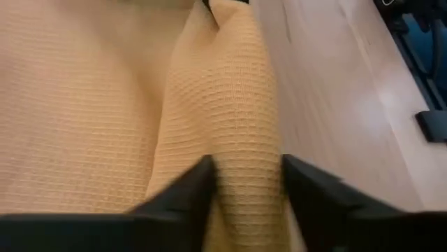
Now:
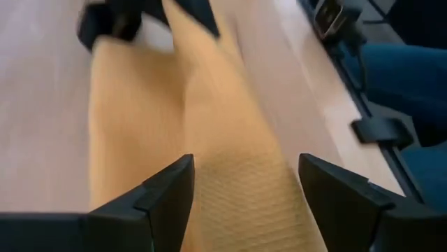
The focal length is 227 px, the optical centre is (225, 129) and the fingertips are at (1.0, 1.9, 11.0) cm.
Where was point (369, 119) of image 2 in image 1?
[437, 112]
